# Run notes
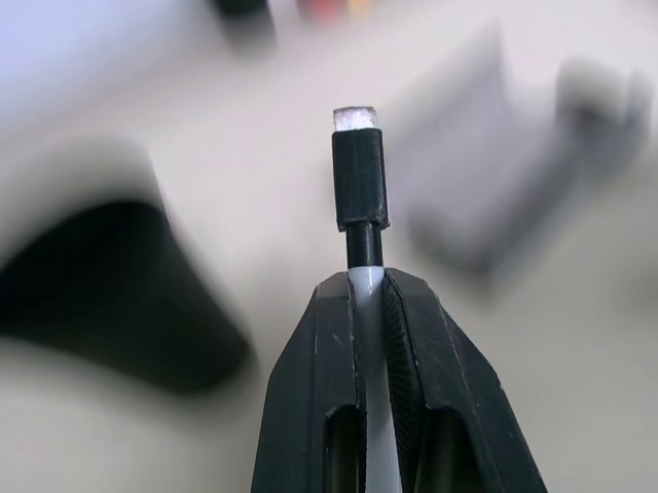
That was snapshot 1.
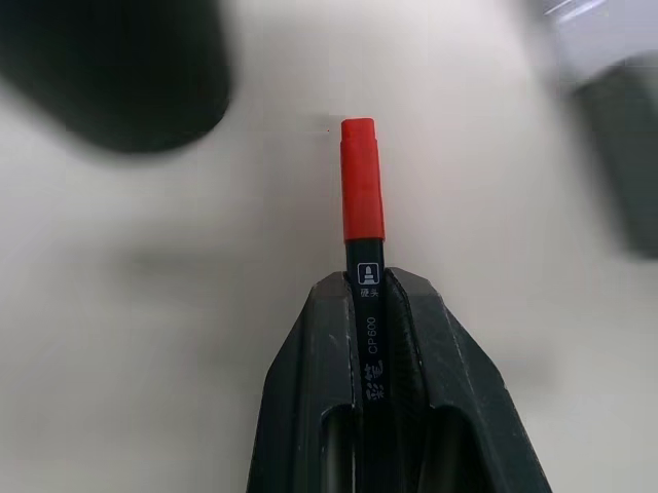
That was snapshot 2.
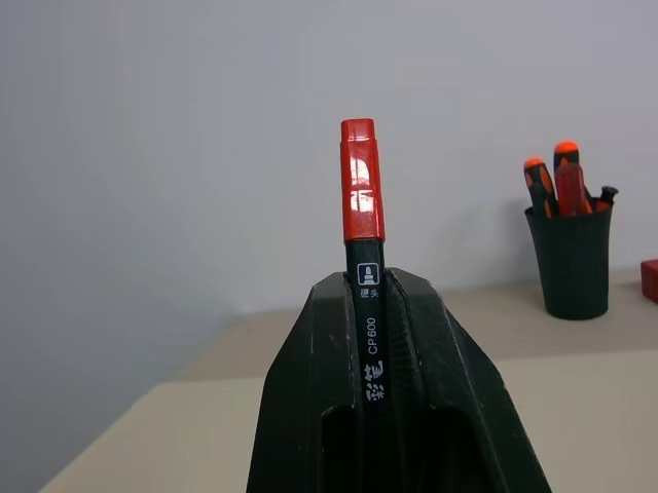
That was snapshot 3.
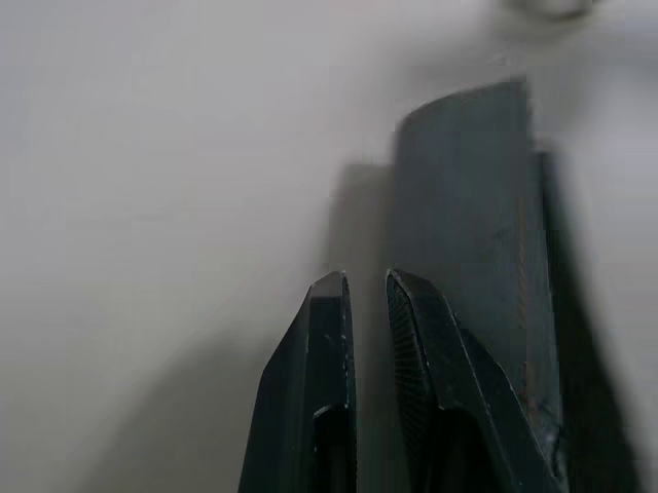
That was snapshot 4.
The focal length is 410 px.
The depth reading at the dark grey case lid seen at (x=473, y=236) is 10.3cm.
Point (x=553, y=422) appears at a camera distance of 7.4cm.
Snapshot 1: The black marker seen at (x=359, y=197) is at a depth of 10.3cm.
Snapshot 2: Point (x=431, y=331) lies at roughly 6.8cm from the camera.
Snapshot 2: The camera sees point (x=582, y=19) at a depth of 14.0cm.
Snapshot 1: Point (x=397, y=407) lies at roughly 6.8cm from the camera.
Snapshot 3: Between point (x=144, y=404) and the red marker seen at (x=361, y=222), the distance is 47.5cm.
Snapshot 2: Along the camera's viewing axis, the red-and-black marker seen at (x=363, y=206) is 9.7cm out.
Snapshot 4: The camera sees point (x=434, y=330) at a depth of 7.0cm.
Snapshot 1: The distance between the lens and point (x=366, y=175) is 10.4cm.
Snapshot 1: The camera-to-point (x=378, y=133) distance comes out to 10.7cm.
